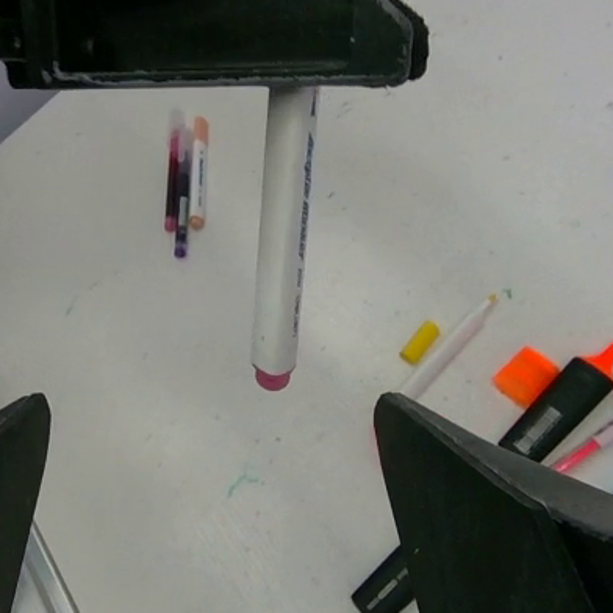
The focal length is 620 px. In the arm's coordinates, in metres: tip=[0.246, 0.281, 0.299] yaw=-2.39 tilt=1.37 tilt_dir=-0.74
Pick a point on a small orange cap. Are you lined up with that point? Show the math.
Small orange cap: pixel (526, 376)
Where the gripper would land if lowered vertically: (378, 521)
Offset right in the image ≈ 0.103 m
Offset up in the image ≈ 0.080 m
Image right, in the arm's axes = (cos(yaw), sin(yaw)) = (cos(-2.39), sin(-2.39)) = (-0.731, -0.683)
Image up, in the arm's axes = (-sin(yaw), cos(yaw)) = (0.683, -0.731)
Move = offset right × image right + offset up × image up = 0.103 × (-0.731, -0.683) + 0.080 × (0.683, -0.731) = (-0.021, -0.129) m
Target = tip + move = (0.246, 0.281) + (-0.021, -0.129) = (0.225, 0.152) m
Distance to move = √((-0.021)² + (-0.129)²) = 0.131 m
Lined up (within 0.02 m)? 0.131 ≥ 0.02, so no
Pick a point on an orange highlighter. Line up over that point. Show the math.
Orange highlighter: pixel (585, 382)
Where the gripper would land if lowered vertically: (378, 521)
Offset right in the image ≈ 0.133 m
Offset up in the image ≈ 0.070 m
Image right, in the arm's axes = (cos(yaw), sin(yaw)) = (cos(-2.39), sin(-2.39)) = (-0.731, -0.683)
Image up, in the arm's axes = (-sin(yaw), cos(yaw)) = (0.683, -0.731)
Move = offset right × image right + offset up × image up = 0.133 × (-0.731, -0.683) + 0.070 × (0.683, -0.731) = (-0.049, -0.142) m
Target = tip + move = (0.246, 0.281) + (-0.049, -0.142) = (0.197, 0.139) m
Distance to move = √((-0.049)² + (-0.142)²) = 0.150 m
Lined up before moving (within 0.02 m)? 0.150 ≥ 0.02, so no
